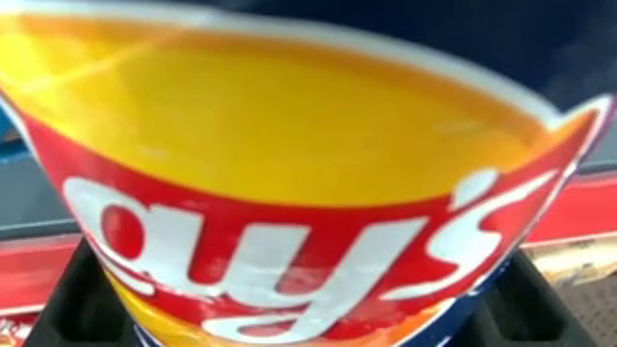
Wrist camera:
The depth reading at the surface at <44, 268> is 11 inches.
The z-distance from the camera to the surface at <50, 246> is 11 inches.
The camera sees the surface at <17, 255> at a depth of 11 inches.
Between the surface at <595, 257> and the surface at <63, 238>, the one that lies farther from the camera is the surface at <595, 257>.
